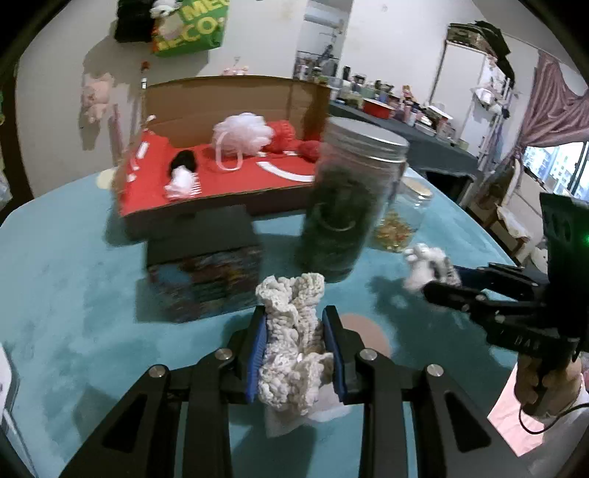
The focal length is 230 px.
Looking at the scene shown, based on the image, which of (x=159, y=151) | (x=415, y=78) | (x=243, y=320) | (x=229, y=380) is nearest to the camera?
(x=229, y=380)

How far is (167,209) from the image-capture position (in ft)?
0.563

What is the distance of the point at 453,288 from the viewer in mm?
129

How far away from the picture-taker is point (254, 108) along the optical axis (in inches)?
14.02

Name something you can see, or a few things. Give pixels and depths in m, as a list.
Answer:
- cream crocheted scrunchie (291, 331): 0.106 m
- open cardboard box (221, 199): 0.190 m
- white bath pouf (243, 134): 0.295 m
- black patterned box (203, 261): 0.111 m

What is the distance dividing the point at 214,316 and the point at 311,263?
87mm

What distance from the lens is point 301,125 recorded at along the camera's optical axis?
1.374ft

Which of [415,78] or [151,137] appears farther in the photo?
[415,78]

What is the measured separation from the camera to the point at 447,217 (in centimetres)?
32.9

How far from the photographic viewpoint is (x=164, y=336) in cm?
13.1

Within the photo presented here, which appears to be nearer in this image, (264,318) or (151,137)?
(264,318)

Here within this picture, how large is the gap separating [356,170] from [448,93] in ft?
6.714

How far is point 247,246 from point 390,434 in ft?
0.341

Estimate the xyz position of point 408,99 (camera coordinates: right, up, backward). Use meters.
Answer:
(0.825, 1.141, -1.203)

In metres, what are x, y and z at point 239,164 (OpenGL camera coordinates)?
(-0.081, 0.133, -0.305)

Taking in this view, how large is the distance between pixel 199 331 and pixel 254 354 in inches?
3.13

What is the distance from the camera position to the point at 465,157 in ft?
3.441

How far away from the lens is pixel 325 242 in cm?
16.4
